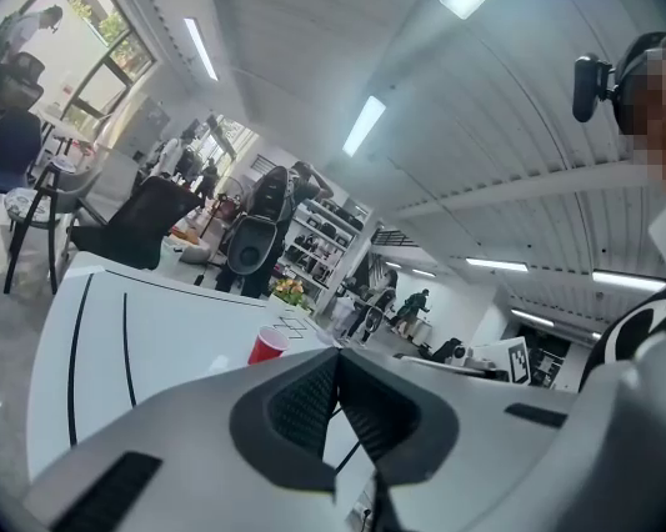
> What's the camera's distance to the spot at pixel (496, 151)?
4.6 feet
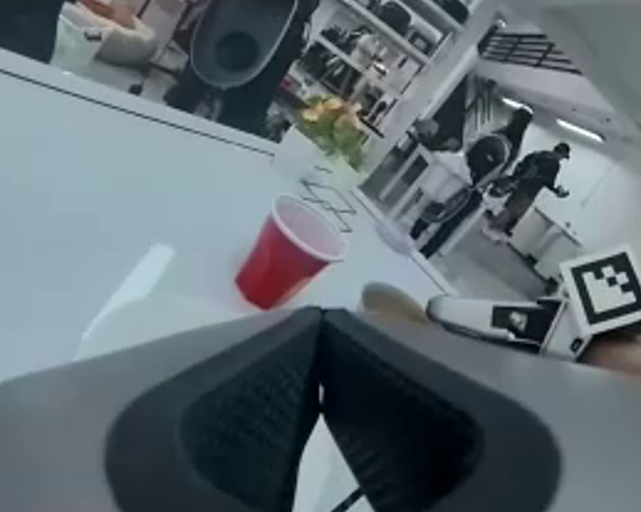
> What's the camera's distance to the spot at pixel (271, 162)?
1.8 feet
